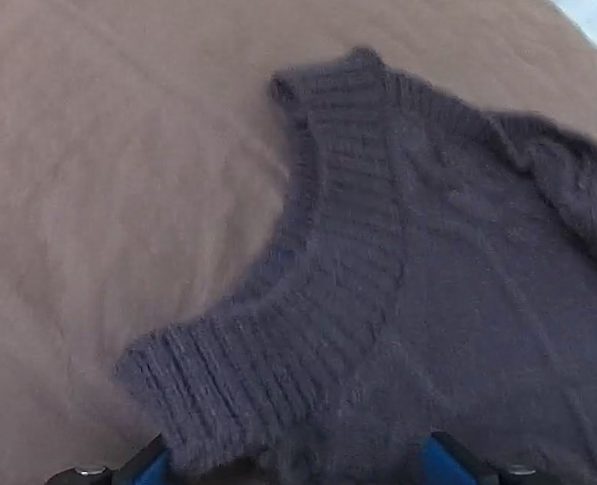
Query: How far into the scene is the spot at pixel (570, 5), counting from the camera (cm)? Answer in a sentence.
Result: The depth of the spot at pixel (570, 5) is 69.4 cm.
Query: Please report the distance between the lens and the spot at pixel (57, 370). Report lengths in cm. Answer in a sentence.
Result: The range from the camera to the spot at pixel (57, 370) is 13.9 cm.
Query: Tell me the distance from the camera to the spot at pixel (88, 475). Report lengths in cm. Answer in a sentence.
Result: Measured from the camera, the spot at pixel (88, 475) is 9.6 cm away.
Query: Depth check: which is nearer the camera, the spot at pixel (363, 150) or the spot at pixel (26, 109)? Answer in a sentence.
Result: Comparing how far the spot at pixel (363, 150) and the spot at pixel (26, 109) are from the camera, the nearer is the spot at pixel (26, 109).
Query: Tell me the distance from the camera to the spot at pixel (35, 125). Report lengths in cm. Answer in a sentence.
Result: The spot at pixel (35, 125) lies at roughly 17.4 cm from the camera.
